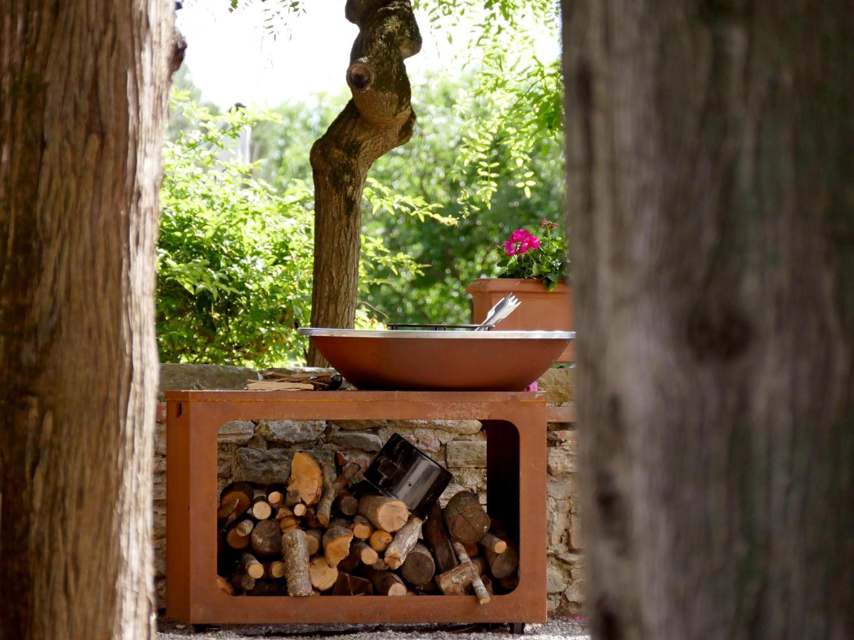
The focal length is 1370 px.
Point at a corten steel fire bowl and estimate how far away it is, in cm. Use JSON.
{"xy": [440, 358], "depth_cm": 398.0}
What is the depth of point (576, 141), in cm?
225.9
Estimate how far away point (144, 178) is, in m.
2.876
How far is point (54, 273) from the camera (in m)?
2.827
